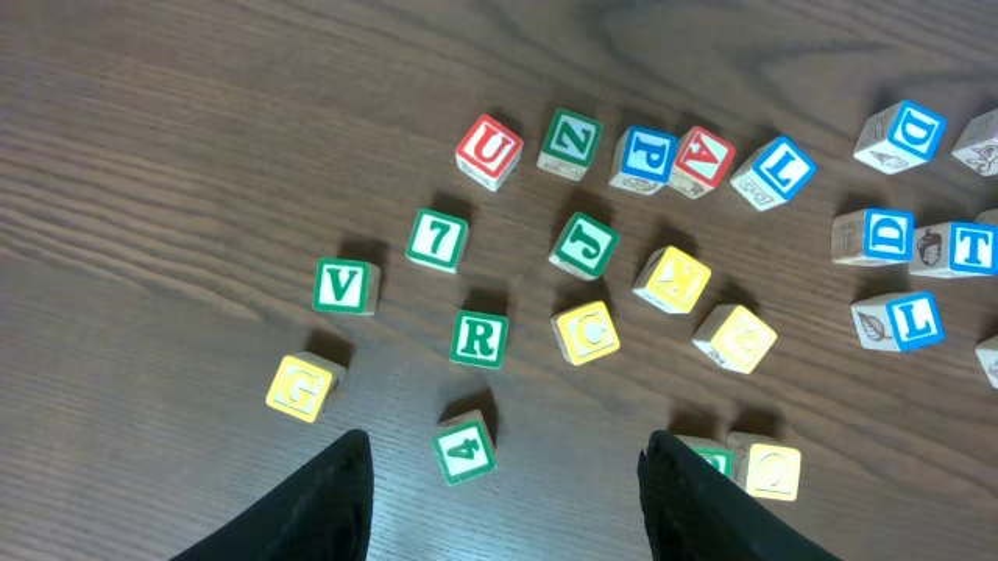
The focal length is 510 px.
Is the blue-faced cube at (771, 178)'s pixel column index in the image lower than the yellow cube at (583, 324)'s?
=> no
A robot computes the horizontal offset from the yellow cube at (583, 324) to the blue-faced cube at (771, 178) in image pixels, with x increasing rightward. Is that offset negative or positive?
=> positive
Treating the image as a 2D array with row 0 at the bottom, is the green picture cube at (476, 343) in a higher-numbered row than the blue-faced cube at (771, 178)?
=> no
